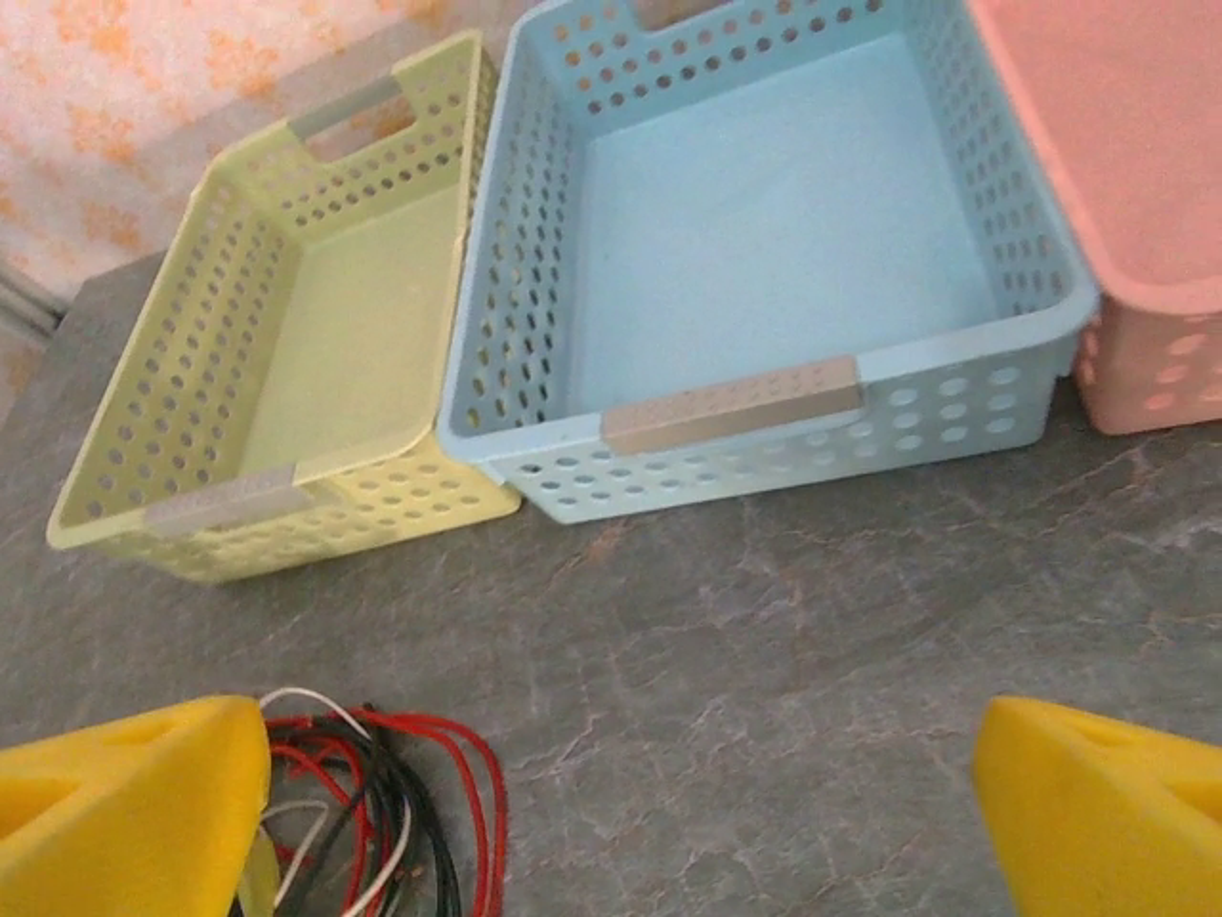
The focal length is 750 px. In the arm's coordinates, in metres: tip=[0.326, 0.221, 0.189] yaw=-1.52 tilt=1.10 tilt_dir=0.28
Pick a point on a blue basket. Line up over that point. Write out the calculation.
Blue basket: at (774, 256)
Going straight down, the gripper lands at: (857, 860)
Offset right in the image ≈ 0.007 m (measured in the arm's xy plane; from this camera angle, the point appears left of the landing spot)
Offset up in the image ≈ 0.253 m
Image right, in the arm's axes = (cos(yaw), sin(yaw)) = (cos(-1.52), sin(-1.52)) = (0.051, -0.999)
Image up, in the arm's axes = (-sin(yaw), cos(yaw)) = (0.999, 0.051)
Move = offset right × image right + offset up × image up = 0.007 × (0.051, -0.999) + 0.253 × (0.999, 0.051) = (0.253, 0.006) m
New position = tip + move = (0.326, 0.221) + (0.253, 0.006) = (0.579, 0.227) m
Length of the move = √(0.253² + 0.006²) = 0.253 m
Lined up before the move (within 0.02 m)? 0.253 ≥ 0.02, so no
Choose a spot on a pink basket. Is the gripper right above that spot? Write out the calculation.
Pink basket: at (1114, 81)
Going straight down, the gripper lands at: (857, 860)
Offset right in the image ≈ 0.165 m
Offset up in the image ≈ 0.296 m
Image right, in the arm's axes = (cos(yaw), sin(yaw)) = (cos(-1.52), sin(-1.52)) = (0.051, -0.999)
Image up, in the arm's axes = (-sin(yaw), cos(yaw)) = (0.999, 0.051)
Move = offset right × image right + offset up × image up = 0.165 × (0.051, -0.999) + 0.296 × (0.999, 0.051) = (0.304, -0.150) m
New position = tip + move = (0.326, 0.221) + (0.304, -0.150) = (0.630, 0.071) m
Length of the move = √(0.304² + (-0.150)²) = 0.339 m
Lined up (within 0.02 m)? 0.339 ≥ 0.02, so no
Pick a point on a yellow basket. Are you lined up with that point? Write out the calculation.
Yellow basket: at (260, 440)
Going straight down, the gripper lands at: (857, 860)
Offset right in the image ≈ -0.305 m
Offset up in the image ≈ 0.231 m
Image right, in the arm's axes = (cos(yaw), sin(yaw)) = (cos(-1.52), sin(-1.52)) = (0.051, -0.999)
Image up, in the arm's axes = (-sin(yaw), cos(yaw)) = (0.999, 0.051)
Move = offset right × image right + offset up × image up = -0.305 × (0.051, -0.999) + 0.231 × (0.999, 0.051) = (0.215, 0.316) m
New position = tip + move = (0.326, 0.221) + (0.215, 0.316) = (0.541, 0.537) m
Length of the move = √(0.215² + 0.316²) = 0.382 m
Lined up (within 0.02 m)? 0.382 ≥ 0.02, so no
